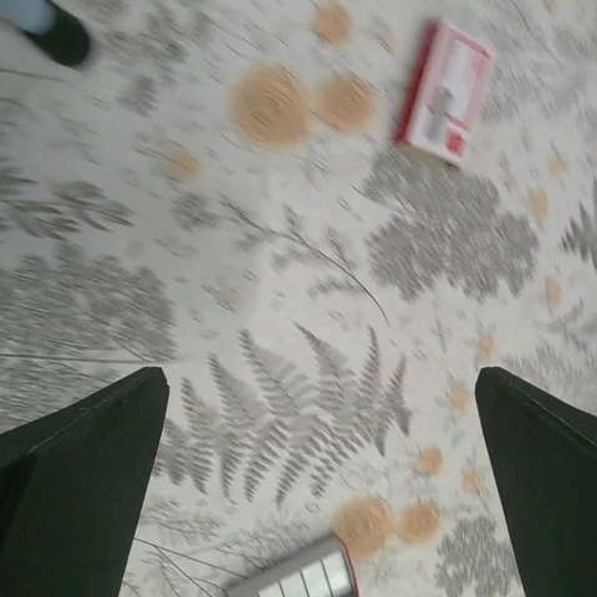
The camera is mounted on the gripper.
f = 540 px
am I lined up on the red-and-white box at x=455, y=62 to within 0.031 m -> no
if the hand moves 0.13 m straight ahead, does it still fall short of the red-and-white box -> yes
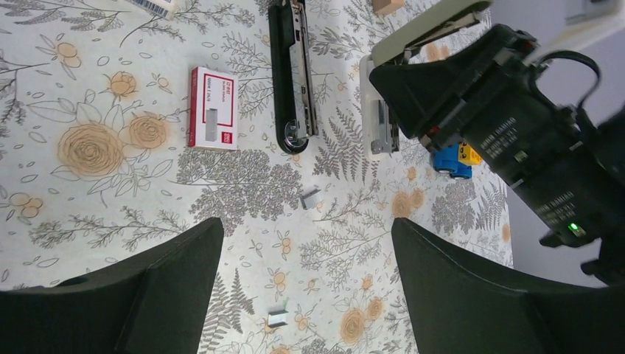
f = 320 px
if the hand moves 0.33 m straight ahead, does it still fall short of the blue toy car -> no
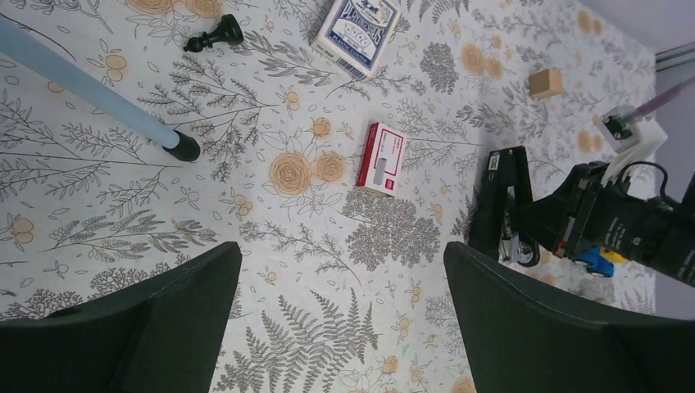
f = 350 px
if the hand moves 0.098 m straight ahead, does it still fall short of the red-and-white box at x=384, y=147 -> yes
